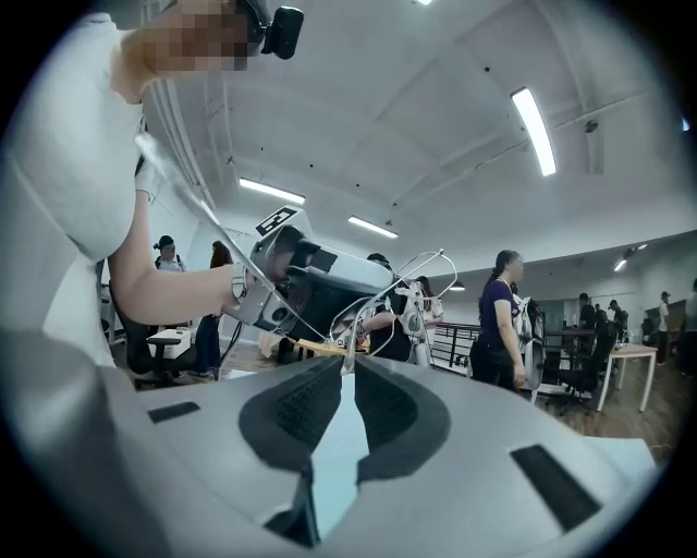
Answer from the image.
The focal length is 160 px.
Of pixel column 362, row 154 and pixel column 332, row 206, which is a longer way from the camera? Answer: Pixel column 332, row 206.
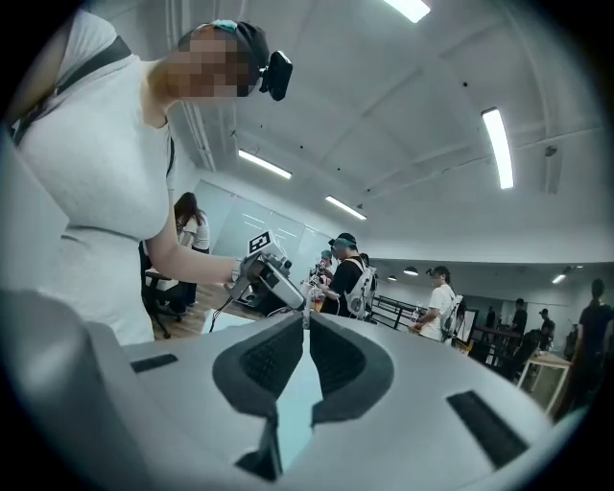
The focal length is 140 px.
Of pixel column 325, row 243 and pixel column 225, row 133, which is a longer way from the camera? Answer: Pixel column 325, row 243.
